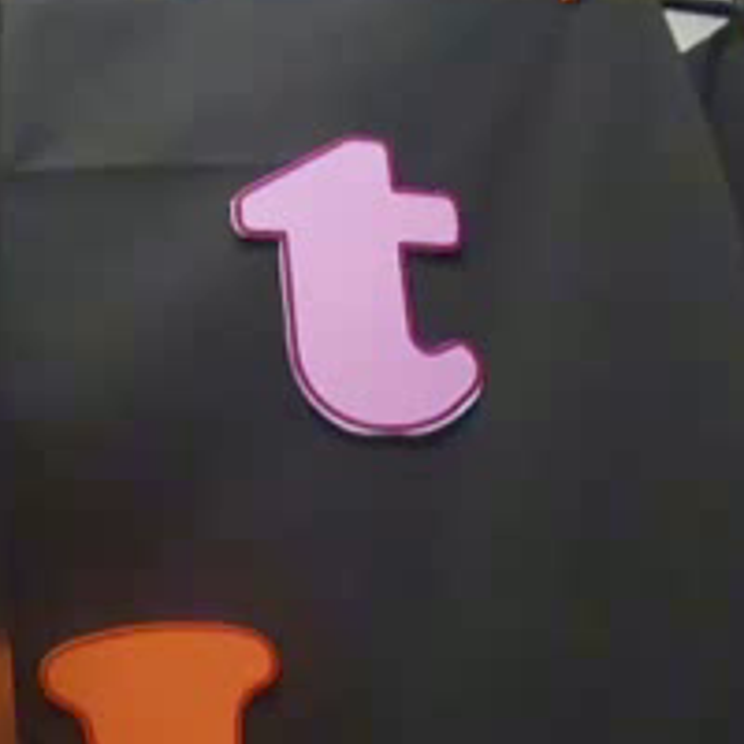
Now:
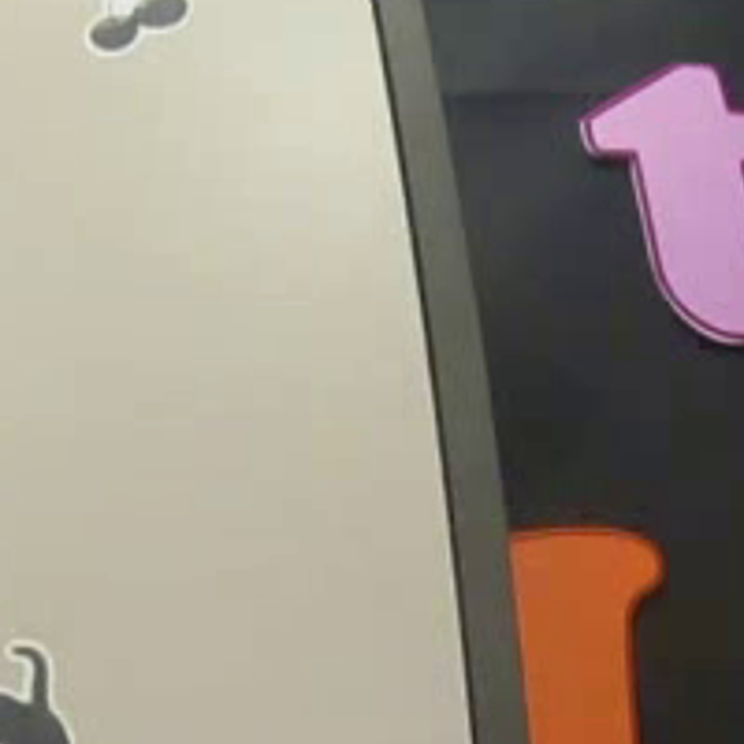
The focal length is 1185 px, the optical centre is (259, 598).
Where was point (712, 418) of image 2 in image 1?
[342, 512]
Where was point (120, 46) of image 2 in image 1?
out of view
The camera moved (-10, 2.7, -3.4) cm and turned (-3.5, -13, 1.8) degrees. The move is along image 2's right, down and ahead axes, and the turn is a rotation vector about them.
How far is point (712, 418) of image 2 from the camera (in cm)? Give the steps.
Same point in image 1: (342, 512)
Lens distortion: too large to triangulate
Estimated depth ≈ 83.2 cm
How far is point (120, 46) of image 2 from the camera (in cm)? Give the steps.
Same point in image 1: out of view, so can't triangulate
Estimated depth ≈ 36.2 cm
